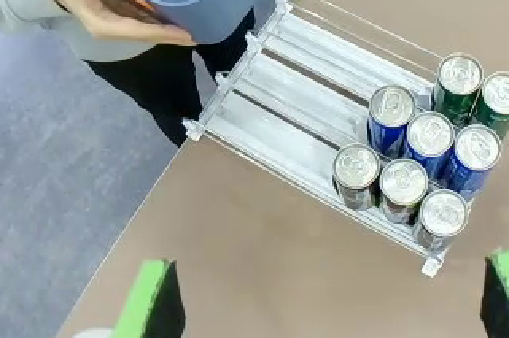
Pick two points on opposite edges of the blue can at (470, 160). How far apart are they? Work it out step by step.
Physical size ≈ 4.5 cm
Edges: (454, 152), (491, 170)
Size in pixels = sqrt((491 - 454)^2 + (170 - 152)^2) = 41 px
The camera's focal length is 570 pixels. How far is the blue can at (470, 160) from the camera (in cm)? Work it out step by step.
Depth = focal length * physical size / size in pixels = 570 * 4.5 / 41 = 62.6 cm
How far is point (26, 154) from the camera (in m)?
1.732
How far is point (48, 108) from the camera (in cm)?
179.7
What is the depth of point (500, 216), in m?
0.702
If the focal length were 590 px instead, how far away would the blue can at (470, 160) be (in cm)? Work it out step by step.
Depth = focal length * physical size / size in pixels = 590 * 4.5 / 41 = 64.8 cm
